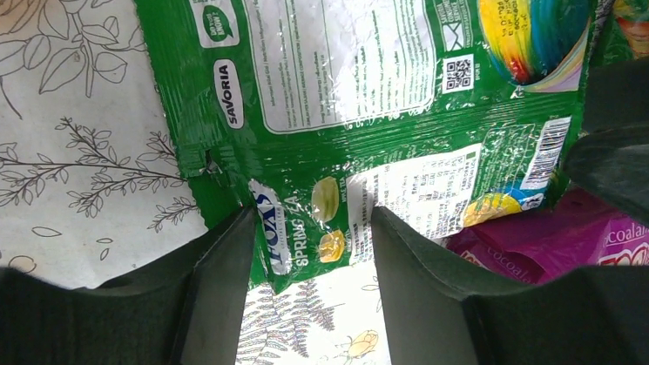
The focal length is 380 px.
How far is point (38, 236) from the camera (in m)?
0.12
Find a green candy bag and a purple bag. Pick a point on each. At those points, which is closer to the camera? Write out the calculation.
Green candy bag: pixel (368, 70), depth ≈ 11.8 cm
Purple bag: pixel (529, 245), depth ≈ 16.2 cm
Compare the depths: 11.8 < 16.2
Closer to the camera: green candy bag
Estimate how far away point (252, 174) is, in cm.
12.9
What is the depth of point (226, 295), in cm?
10.0
